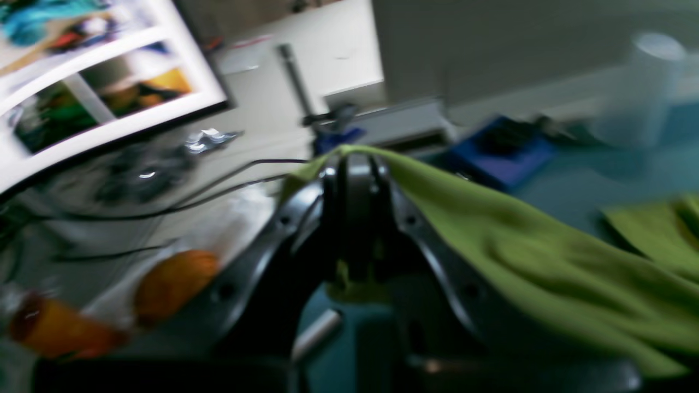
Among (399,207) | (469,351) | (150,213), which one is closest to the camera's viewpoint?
(469,351)

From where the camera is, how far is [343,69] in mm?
767

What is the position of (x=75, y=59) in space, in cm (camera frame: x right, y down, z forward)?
(-32.6, -16.3, 34.0)

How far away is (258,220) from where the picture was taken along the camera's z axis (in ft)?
1.301

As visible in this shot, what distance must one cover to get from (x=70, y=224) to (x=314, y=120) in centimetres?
52.0

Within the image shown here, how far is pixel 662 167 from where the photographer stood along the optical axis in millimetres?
370

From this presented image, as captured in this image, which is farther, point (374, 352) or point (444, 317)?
point (374, 352)

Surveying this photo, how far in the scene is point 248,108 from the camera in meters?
0.764

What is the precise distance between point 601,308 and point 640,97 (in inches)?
11.13

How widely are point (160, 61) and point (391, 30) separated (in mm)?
310

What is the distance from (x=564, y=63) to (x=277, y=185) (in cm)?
52.4

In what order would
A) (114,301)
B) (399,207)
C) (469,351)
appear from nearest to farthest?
(469,351), (399,207), (114,301)

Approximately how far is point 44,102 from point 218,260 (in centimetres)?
28.7

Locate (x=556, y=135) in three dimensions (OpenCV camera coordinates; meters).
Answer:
(0.298, -0.095, 0.437)

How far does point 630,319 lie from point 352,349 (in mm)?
259

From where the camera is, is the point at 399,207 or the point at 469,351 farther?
the point at 399,207

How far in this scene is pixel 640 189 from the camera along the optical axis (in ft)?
1.182

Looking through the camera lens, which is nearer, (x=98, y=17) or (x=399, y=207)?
(x=399, y=207)

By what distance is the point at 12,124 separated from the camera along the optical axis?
367 millimetres

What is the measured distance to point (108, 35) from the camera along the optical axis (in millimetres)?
332

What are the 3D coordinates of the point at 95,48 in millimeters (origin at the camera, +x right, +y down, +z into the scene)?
(-300, -174, 336)

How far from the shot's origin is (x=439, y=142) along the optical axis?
505 mm

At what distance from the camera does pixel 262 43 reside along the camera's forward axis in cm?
104.1
